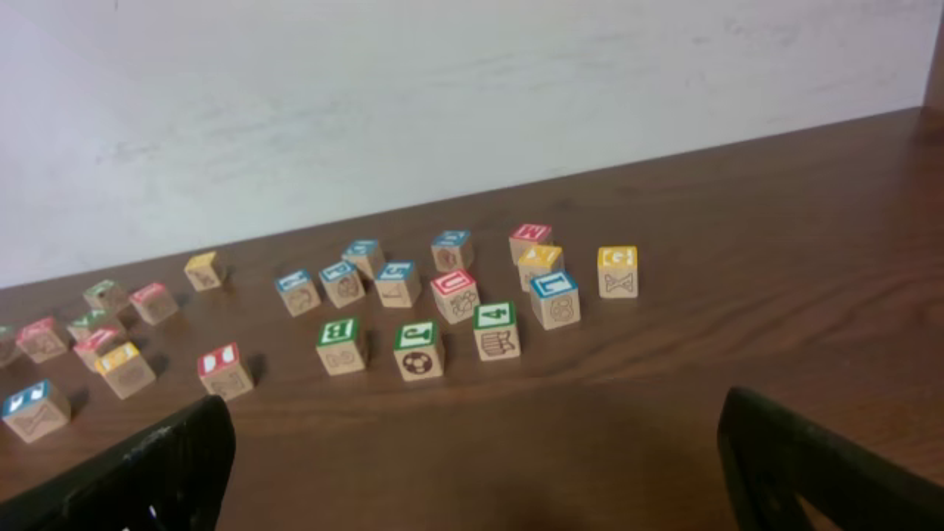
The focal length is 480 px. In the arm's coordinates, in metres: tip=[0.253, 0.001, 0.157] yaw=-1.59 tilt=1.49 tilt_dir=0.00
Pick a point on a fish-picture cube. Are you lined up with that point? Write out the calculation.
Fish-picture cube: pixel (37, 410)
Where the gripper would land if lowered vertically: below the picture
Gap right in the picture ≈ -0.374 m
Gap up in the picture ≈ 0.197 m
Picture right, in the arm's axes = (cos(yaw), sin(yaw)) = (cos(-1.59), sin(-1.59)) = (-0.019, -1.000)
Picture up, in the arm's axes = (-sin(yaw), cos(yaw)) = (1.000, -0.019)
Move = gap right × picture right + gap up × picture up = -0.374 × (-0.019, -1.000) + 0.197 × (1.000, -0.019) = (0.204, 0.370) m
Target = tip + move = (0.253, 0.001) + (0.204, 0.370) = (0.457, 0.371) m
Distance to move = √(0.204² + 0.370²) = 0.423 m
Lined up (within 0.02 m)? 0.423 ≥ 0.02, so no
